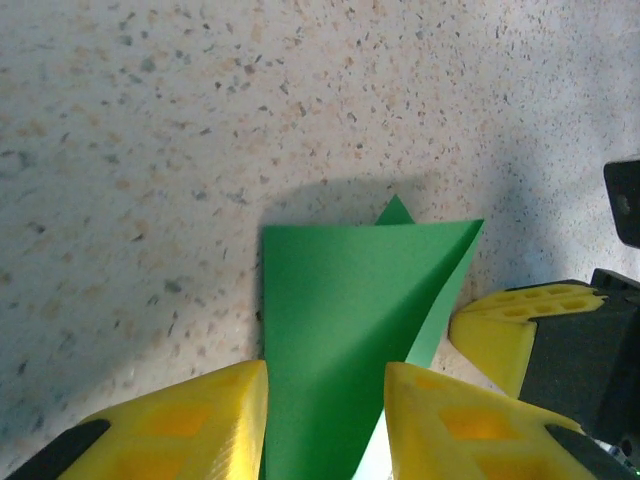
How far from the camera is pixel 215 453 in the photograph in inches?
2.24

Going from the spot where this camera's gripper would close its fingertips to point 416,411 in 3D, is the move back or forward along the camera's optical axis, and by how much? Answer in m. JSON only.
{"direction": "back", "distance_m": 0.025}

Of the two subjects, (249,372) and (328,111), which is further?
(328,111)

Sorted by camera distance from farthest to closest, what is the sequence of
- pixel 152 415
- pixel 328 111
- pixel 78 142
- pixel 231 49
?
pixel 328 111
pixel 231 49
pixel 78 142
pixel 152 415

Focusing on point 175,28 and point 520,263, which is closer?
point 175,28

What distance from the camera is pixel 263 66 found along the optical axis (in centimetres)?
11.8

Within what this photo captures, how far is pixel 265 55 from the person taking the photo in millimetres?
119

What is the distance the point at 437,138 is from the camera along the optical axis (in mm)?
172

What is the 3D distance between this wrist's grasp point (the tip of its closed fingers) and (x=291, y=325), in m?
0.03

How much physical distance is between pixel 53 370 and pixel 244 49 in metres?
0.10

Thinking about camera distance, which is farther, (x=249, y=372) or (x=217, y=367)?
(x=217, y=367)

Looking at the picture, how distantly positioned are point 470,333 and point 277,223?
10.9 centimetres

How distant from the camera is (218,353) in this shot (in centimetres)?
11.7

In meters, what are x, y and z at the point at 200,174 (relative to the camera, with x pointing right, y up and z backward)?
(-0.034, 0.018, -0.110)

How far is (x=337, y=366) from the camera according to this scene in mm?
126

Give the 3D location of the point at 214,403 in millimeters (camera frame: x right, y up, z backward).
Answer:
(-19, -30, -71)

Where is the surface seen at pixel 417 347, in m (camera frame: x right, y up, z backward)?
(0.034, -0.037, -0.135)

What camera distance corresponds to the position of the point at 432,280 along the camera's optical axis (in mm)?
136

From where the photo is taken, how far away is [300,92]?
0.418ft

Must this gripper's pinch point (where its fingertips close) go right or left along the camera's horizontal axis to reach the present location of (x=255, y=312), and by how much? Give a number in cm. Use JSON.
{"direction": "left", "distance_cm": 2.2}

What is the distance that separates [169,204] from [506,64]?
188 millimetres

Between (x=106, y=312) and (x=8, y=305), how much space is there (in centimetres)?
2.0

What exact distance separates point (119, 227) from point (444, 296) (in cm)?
10.6

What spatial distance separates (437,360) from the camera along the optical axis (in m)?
0.18

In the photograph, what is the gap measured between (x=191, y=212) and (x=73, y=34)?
0.161 feet

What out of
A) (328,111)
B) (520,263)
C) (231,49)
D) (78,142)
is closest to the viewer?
(78,142)

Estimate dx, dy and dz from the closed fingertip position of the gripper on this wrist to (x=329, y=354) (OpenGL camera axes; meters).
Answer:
(0.002, -0.003, -0.033)
